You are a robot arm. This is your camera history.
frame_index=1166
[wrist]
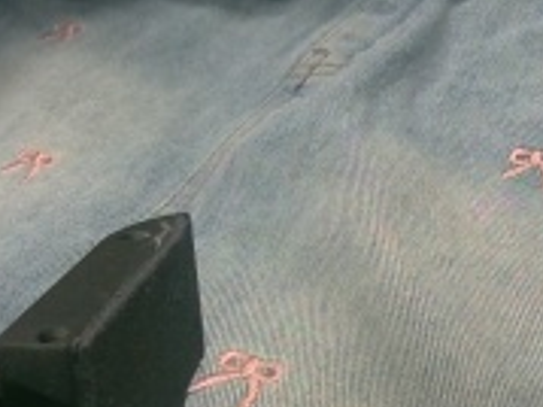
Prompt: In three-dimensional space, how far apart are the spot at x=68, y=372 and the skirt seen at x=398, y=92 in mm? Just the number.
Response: 168

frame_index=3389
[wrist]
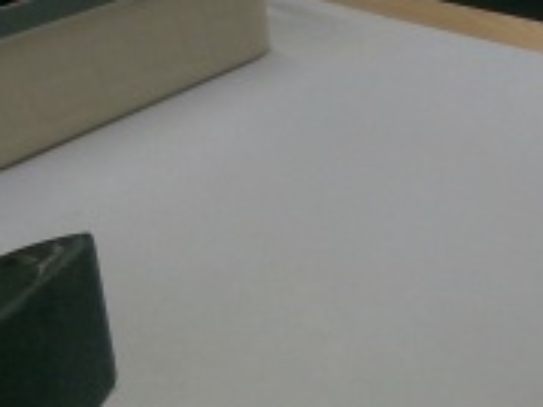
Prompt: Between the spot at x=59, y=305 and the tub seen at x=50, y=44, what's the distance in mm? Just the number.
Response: 374

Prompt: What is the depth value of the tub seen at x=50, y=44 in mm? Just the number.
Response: 425

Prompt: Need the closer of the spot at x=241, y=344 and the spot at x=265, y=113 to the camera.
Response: spot at x=241, y=344

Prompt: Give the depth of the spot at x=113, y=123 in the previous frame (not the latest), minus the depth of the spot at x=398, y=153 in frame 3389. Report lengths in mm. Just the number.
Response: -123

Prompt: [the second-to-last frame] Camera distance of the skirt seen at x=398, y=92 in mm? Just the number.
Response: 217

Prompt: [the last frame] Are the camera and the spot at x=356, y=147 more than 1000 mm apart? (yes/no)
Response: No.

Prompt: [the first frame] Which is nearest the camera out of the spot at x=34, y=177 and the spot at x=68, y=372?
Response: spot at x=68, y=372

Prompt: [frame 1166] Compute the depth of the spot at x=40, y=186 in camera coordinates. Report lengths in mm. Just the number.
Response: 232

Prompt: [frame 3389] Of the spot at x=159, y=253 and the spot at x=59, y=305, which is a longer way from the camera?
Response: spot at x=159, y=253

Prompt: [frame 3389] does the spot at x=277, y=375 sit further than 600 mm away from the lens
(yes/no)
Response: No.

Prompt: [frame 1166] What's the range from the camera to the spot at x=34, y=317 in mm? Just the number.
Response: 78

